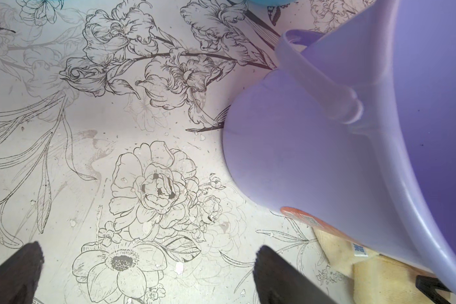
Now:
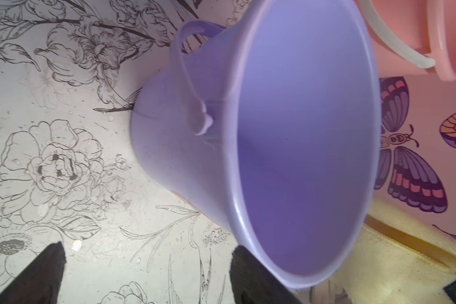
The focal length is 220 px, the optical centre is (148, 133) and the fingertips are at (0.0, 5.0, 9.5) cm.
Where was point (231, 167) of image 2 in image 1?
[399, 152]
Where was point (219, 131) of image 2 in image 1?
[374, 117]
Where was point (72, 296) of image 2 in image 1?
out of view
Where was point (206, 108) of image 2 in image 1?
[356, 94]
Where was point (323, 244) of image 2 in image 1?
out of view
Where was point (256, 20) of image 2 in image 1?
[396, 1]
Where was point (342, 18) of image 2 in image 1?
out of view
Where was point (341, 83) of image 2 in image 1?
out of view
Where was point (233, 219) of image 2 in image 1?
[407, 221]
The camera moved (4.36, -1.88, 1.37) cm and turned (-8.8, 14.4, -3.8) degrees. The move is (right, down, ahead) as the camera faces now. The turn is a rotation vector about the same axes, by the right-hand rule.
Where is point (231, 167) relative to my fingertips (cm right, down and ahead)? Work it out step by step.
Same point in image 1: (399, 152)
Lens distortion: small
Corrected for the turn = (399, 152) rotated by (8.8, -14.4, 3.8) degrees = (297, 129)
Parallax in x = 297 - 231 = 66 px
Pixels from centre = 297 - 148 = 149 px
Depth = (focal length * move right - pixels from centre * move ahead) / parallax = (220 * 4.36 - 149 * 1.37) / 66 = (959.2 - 204.13) / 66 = 755.07 / 66 = 11.4 cm
Right of the camera ≈ 4.3 cm
Down from the camera ≈ 1.6 cm
Offset = (right, down, depth) - fingertips = (4.3, 1.6, 11.4) - (0.0, 5.0, 9.5) = (4.3, -3.4, 1.9) cm
Between the fingers? no
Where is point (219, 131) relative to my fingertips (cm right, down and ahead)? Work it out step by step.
Same point in image 1: (374, 117)
Lens distortion: small
Corrected for the turn = (374, 117) rotated by (8.8, -14.4, 3.8) degrees = (286, 99)
Parallax in x = 286 - 219 = 67 px
Pixels from centre = 286 - 148 = 138 px
Depth = (focal length * move right - pixels from centre * move ahead) / parallax = (220 * 4.36 - 138 * 1.37) / 67 = (959.2 - 189.06) / 67 = 770.14 / 67 = 11.5 cm
Right of the camera = (x - centre x) * depth / focal length = (219 - 148) * 11.5 / 220 = 3.7 cm
Down from the camera = (y - centre y) * depth / focal length = (131 - 133) * 11.5 / 220 = -0.1 cm
Offset = (right, down, depth) - fingertips = (3.7, -0.1, 11.5) - (0.0, 5.0, 9.5) = (3.7, -5.1, 2.0) cm
Between the fingers? no
